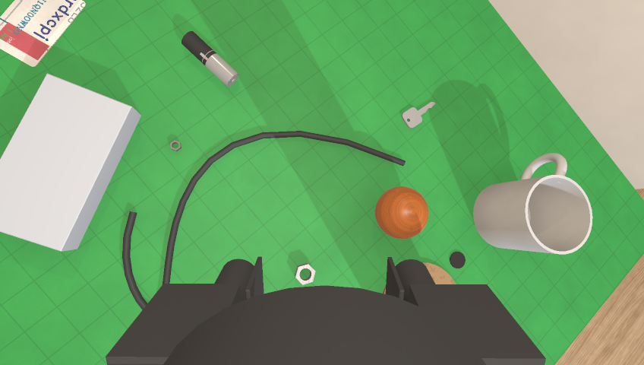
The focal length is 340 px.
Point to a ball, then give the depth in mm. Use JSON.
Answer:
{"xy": [402, 212], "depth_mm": 341}

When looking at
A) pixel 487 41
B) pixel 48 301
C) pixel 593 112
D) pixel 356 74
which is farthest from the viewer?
pixel 593 112

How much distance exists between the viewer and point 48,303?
1.050 ft

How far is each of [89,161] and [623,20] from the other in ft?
2.17

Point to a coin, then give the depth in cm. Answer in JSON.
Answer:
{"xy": [457, 259], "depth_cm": 40.4}

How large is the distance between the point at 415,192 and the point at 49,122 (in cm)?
35.5

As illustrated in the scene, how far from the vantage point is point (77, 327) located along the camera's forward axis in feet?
1.06

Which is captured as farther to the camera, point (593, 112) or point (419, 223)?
point (593, 112)

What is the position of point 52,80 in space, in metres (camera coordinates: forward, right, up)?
(0.315, -0.250, 0.095)

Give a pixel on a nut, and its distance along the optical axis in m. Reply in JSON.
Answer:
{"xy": [310, 276], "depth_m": 0.361}

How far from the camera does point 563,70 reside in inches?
22.02

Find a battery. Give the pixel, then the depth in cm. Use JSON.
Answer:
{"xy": [209, 58], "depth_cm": 35.8}

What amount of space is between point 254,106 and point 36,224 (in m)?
0.23

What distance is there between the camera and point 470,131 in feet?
1.41

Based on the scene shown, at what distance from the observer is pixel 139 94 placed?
1.171ft

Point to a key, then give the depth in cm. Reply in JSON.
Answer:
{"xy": [415, 115], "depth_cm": 41.3}

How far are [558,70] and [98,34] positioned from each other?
0.66 meters

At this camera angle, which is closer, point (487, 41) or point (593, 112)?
point (487, 41)

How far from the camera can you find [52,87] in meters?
0.31

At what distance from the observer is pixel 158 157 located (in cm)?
35.4

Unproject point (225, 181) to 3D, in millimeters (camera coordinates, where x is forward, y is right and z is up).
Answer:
(364, -104, 1)

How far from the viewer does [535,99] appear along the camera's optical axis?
1.490 feet

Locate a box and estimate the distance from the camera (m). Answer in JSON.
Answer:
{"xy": [61, 163], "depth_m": 0.309}
